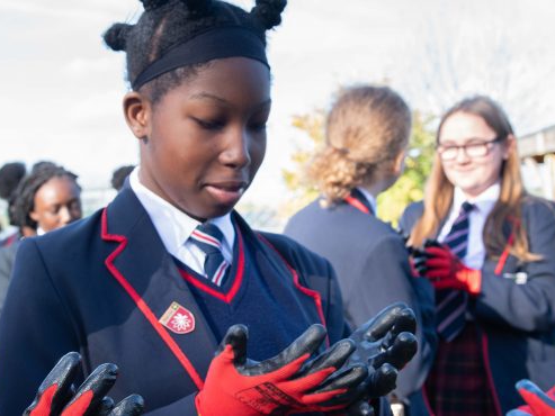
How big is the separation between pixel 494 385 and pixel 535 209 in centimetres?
74

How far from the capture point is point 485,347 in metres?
3.37

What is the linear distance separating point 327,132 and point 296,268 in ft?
5.50

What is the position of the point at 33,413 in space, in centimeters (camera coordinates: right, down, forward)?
(-36, 30, 129)

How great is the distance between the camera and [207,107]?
1.74 metres

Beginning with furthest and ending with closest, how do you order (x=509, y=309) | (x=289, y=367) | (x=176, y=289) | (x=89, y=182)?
(x=89, y=182) → (x=509, y=309) → (x=176, y=289) → (x=289, y=367)

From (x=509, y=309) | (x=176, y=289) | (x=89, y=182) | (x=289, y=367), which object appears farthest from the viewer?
(x=89, y=182)

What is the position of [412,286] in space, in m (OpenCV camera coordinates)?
(0.49, 0.29, 3.21)

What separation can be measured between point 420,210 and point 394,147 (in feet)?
2.24

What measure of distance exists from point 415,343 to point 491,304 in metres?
1.88

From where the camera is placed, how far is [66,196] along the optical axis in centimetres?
559

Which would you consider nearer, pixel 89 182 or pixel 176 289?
pixel 176 289

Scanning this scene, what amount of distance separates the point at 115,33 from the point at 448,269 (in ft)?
5.99

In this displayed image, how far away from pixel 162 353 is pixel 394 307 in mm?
447

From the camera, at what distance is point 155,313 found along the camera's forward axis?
169 cm

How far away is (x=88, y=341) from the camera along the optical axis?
5.41 ft

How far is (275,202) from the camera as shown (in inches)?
733

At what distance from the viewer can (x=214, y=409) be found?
1.45 metres

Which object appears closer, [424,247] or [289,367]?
[289,367]

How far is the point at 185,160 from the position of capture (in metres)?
1.76

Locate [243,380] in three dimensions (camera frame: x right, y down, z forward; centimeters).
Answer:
(-5, 28, 142)

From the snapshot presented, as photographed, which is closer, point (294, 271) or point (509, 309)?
point (294, 271)

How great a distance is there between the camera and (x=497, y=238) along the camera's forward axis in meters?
3.53
